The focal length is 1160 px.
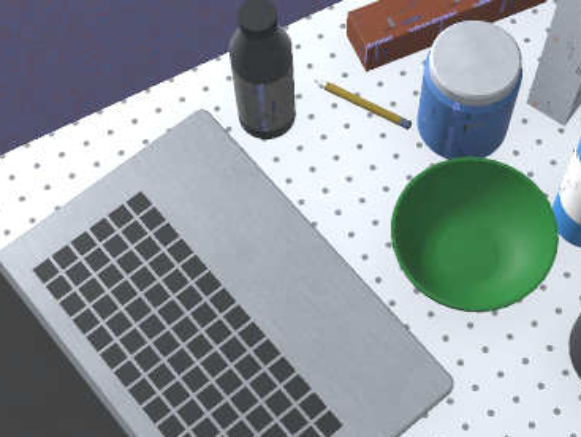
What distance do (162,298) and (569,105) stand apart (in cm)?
37.8

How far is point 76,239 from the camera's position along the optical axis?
0.969 m

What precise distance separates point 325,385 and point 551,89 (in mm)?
316

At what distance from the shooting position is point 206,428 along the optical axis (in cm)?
90.0

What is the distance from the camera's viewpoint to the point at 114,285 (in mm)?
952

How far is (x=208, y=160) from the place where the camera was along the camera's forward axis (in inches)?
39.24

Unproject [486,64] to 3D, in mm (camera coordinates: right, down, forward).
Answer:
(155, -122, 913)

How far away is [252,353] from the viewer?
0.925m

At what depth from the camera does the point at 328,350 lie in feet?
3.031

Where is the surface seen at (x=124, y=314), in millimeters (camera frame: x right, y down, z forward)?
(-134, 77, 942)

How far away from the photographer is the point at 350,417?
901 millimetres

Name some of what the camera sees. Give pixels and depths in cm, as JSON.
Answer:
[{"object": "laptop", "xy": [133, 374], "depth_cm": 92.0}, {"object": "jar", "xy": [469, 91], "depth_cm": 90.4}]

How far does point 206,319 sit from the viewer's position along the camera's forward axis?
0.937m
